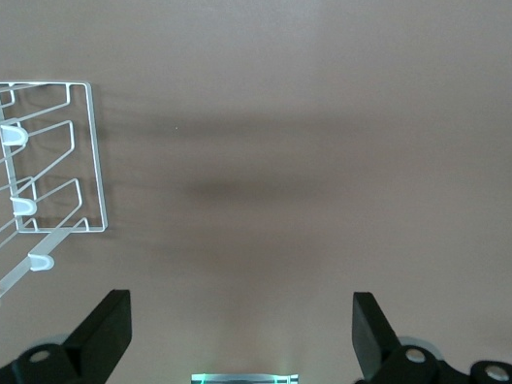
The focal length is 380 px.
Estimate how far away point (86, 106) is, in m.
0.528
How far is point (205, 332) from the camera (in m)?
0.647
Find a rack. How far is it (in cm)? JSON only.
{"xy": [42, 119], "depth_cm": 53.0}
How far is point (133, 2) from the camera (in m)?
0.490
